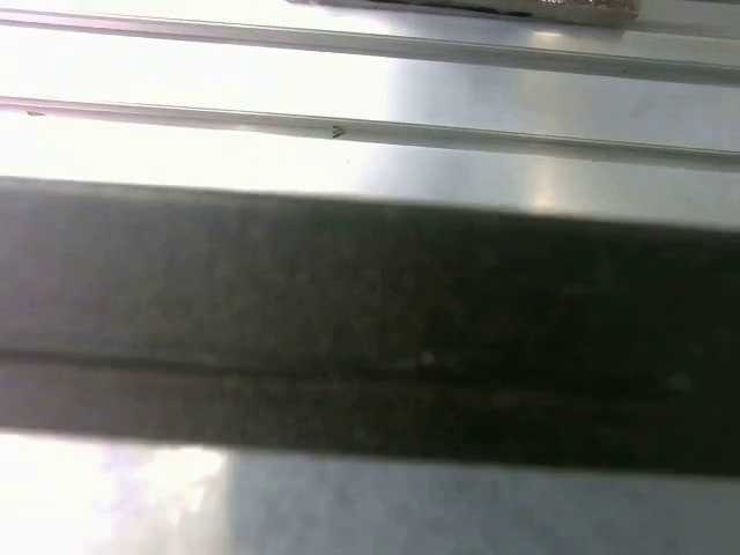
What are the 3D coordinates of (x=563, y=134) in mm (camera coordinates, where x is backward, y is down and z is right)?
(-201, -65, 87)

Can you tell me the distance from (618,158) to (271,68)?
15.9 centimetres

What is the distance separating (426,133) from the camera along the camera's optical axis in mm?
203

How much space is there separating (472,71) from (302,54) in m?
0.076

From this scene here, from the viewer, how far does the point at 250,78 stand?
0.659 ft

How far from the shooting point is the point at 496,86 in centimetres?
20.2

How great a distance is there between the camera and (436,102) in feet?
0.661

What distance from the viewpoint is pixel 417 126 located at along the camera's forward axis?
20.1 cm

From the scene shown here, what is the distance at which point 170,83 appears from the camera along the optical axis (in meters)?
0.200

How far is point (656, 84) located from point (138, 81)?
9.06 inches

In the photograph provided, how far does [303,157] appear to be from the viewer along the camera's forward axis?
0.209 metres

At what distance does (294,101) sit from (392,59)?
0.155ft

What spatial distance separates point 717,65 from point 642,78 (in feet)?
0.109

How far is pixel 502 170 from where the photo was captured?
20.3 centimetres

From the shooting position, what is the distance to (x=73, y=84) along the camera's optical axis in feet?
0.652

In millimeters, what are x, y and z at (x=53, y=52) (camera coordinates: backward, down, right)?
(-200, -101, -138)

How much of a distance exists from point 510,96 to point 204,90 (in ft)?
0.443

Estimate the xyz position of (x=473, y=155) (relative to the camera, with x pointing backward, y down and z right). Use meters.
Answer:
(-0.203, -0.056, 0.047)
